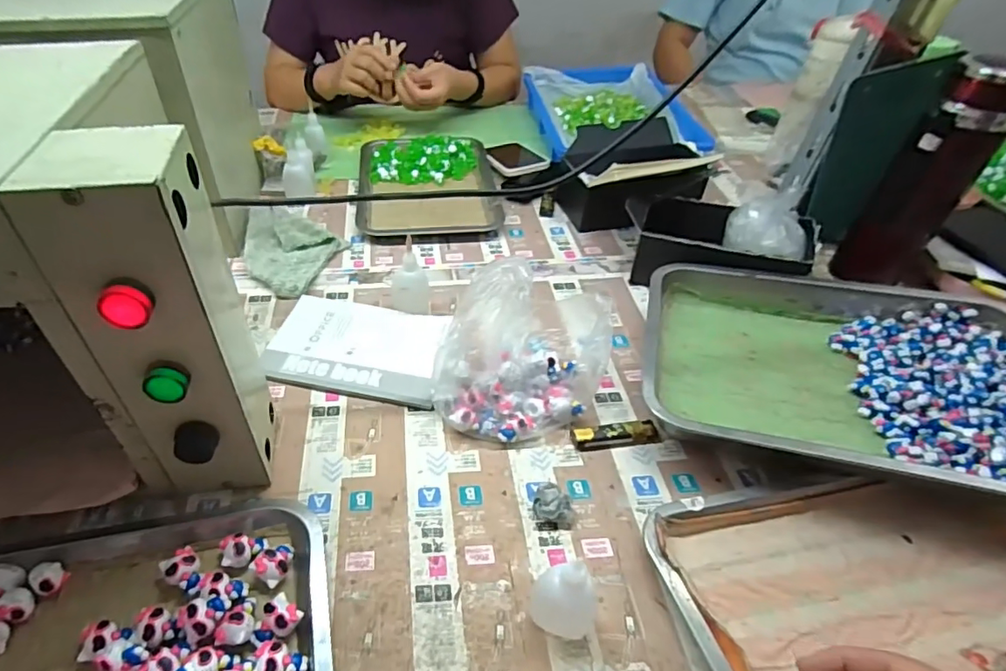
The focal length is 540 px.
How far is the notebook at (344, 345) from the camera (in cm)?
59.7
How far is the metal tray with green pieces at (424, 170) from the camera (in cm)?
85.5
